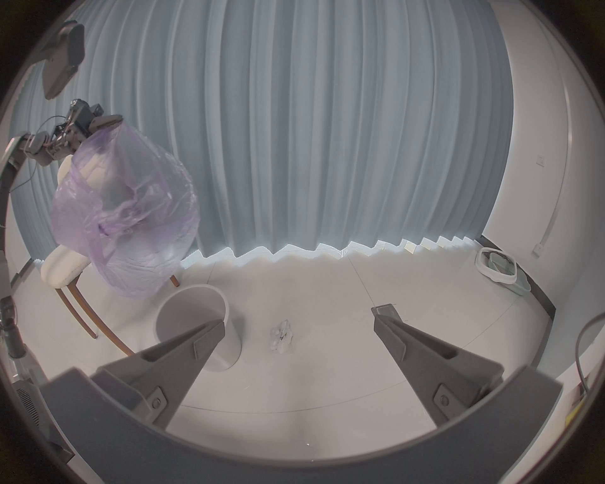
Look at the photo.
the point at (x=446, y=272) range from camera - 86.9 centimeters
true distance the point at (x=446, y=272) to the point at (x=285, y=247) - 111.0 centimeters
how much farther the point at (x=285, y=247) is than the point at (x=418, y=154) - 40.8 centimeters
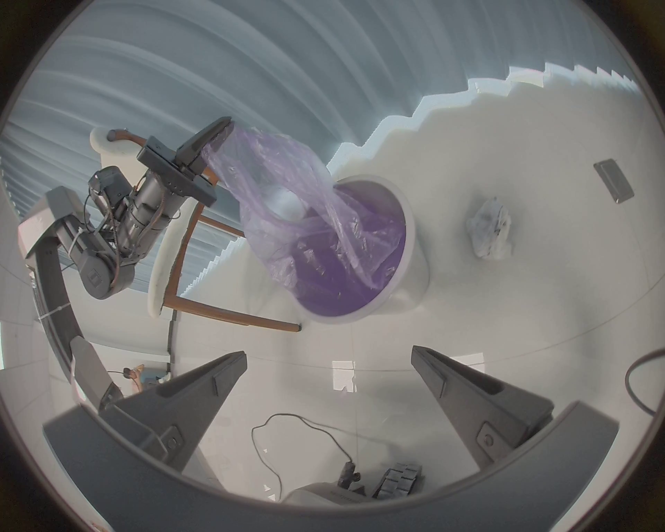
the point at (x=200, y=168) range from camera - 18.3 centimeters
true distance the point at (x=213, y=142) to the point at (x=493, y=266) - 53.4 centimeters
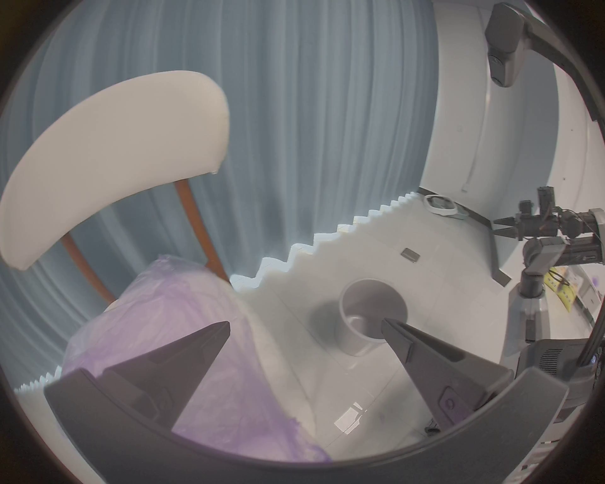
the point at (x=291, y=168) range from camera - 67.1 centimeters
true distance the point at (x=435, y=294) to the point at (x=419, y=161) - 143.5 centimeters
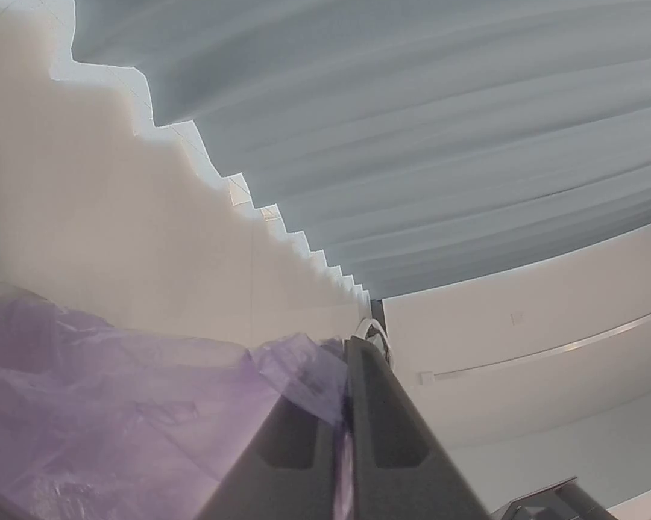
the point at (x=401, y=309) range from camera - 202.8 centimeters
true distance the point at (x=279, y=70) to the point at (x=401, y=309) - 179.5 centimeters
